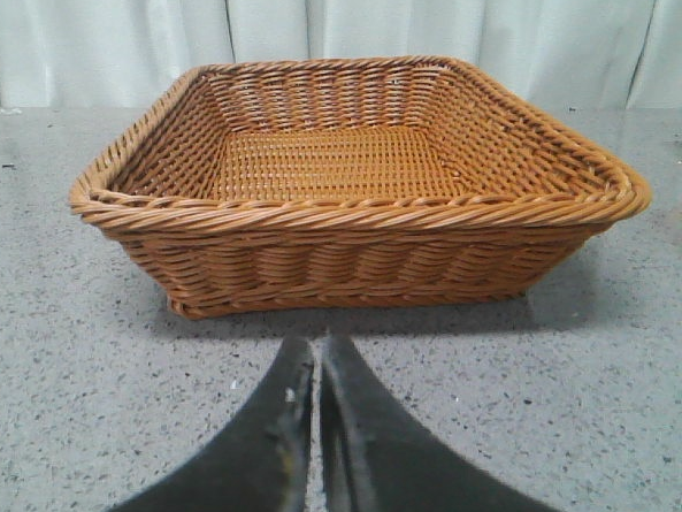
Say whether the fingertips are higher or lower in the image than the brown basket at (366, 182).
In the image, the fingertips appear lower than the brown basket at (366, 182).
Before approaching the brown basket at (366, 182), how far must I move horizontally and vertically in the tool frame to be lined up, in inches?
The sideways and vertical offset from the gripper's axis to the brown basket at (366, 182) is 1.6 inches to the right and 1.0 inches down.
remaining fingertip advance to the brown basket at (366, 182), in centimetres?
Approximately 28.1 centimetres.
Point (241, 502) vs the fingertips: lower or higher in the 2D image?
Point (241, 502) is lower in the 2D image.
